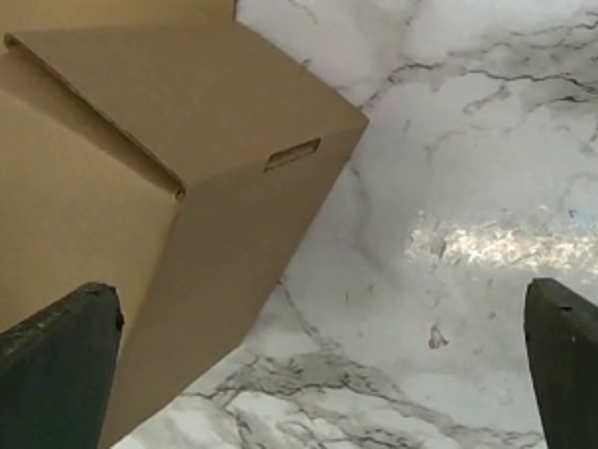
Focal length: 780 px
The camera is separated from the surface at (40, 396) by 4.5 inches.
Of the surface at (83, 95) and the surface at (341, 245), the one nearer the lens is the surface at (83, 95).
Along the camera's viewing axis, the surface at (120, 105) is 7.2 inches out.
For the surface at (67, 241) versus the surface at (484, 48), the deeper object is the surface at (484, 48).
